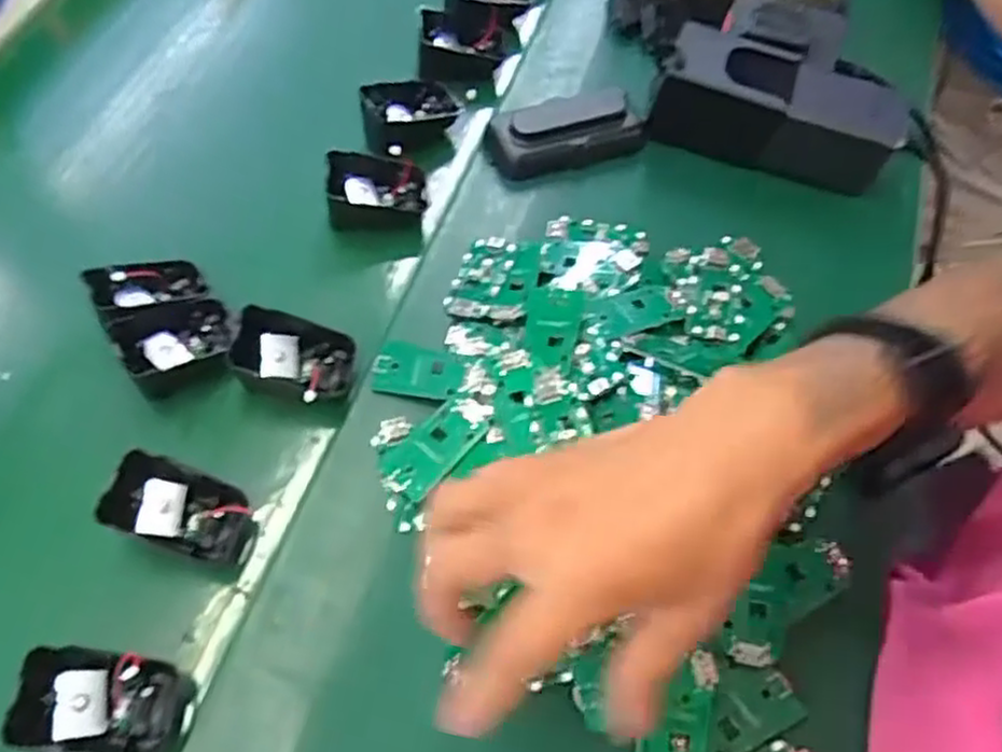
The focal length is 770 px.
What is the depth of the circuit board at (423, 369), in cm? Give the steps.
Edges: (372, 364), (462, 382)
Real span ~ 5.3 cm
Span in the image = sqrt((462 - 372)**2 + (382 - 364)**2) = 92 px
Distance from the camera = focal length * real span / span in the image = 770 * 5.3 / 92 = 44.4 cm
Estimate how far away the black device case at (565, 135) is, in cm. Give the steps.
Edges: (487, 156), (640, 118)
Real span ~ 10.8 cm
Span in the image = sqrt((640 - 487)**2 + (156 - 118)**2) = 158 px
Distance from the camera = focal length * real span / span in the image = 770 * 10.8 / 158 = 52.6 cm
